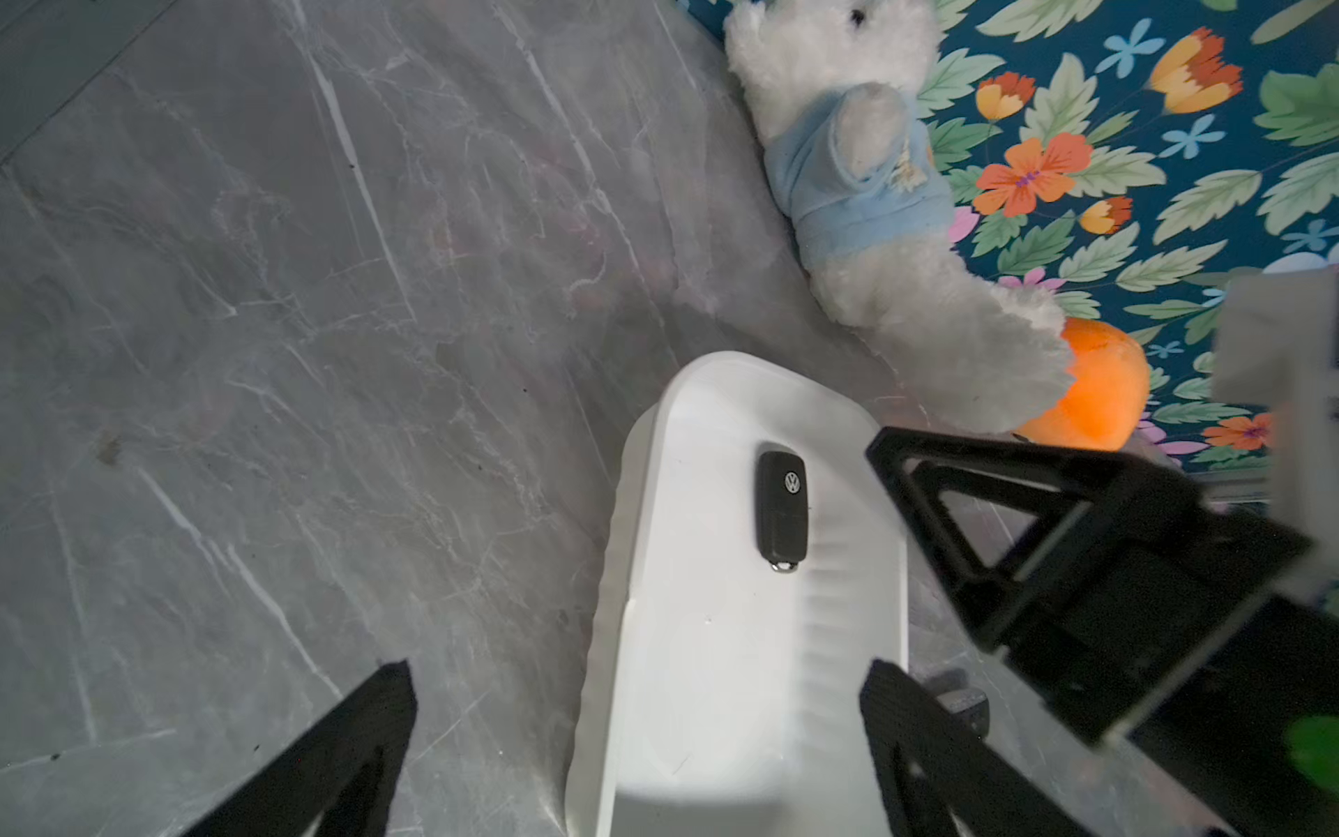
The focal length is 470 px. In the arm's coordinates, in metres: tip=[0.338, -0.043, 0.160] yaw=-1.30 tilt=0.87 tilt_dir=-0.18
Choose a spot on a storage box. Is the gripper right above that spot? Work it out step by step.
Storage box: pixel (709, 653)
Where the gripper would land: (506, 619)
Offset right in the image ~ 0.113 m
Offset up in the image ~ -0.022 m
Image right, in the arm's axes = (cos(yaw), sin(yaw)) = (cos(-1.30), sin(-1.30)) = (0.267, -0.964)
Image up, in the arm's axes = (-sin(yaw), cos(yaw)) = (0.964, 0.267)
Move = offset right * image right + offset up * image up = 0.113 * (0.267, -0.964) + (-0.022) * (0.964, 0.267) = (0.009, -0.115) m
Target = tip + move = (0.338, -0.043) + (0.009, -0.115) = (0.347, -0.158) m
Length of the move = sqrt(0.009**2 + (-0.115)**2) = 0.115 m
Lined up (within 0.02 m)? 0.115 >= 0.02, so no
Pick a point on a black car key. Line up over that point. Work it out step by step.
Black car key: pixel (782, 507)
Where the gripper would land: (506, 619)
Offset right in the image ~ 0.156 m
Offset up in the image ~ 0.054 m
Image right, in the arm's axes = (cos(yaw), sin(yaw)) = (cos(-1.30), sin(-1.30)) = (0.267, -0.964)
Image up, in the arm's axes = (-sin(yaw), cos(yaw)) = (0.964, 0.267)
Move = offset right * image right + offset up * image up = 0.156 * (0.267, -0.964) + 0.054 * (0.964, 0.267) = (0.094, -0.136) m
Target = tip + move = (0.338, -0.043) + (0.094, -0.136) = (0.432, -0.179) m
Length of the move = sqrt(0.094**2 + (-0.136)**2) = 0.165 m
Already lined up (within 0.02 m)? 0.165 >= 0.02, so no
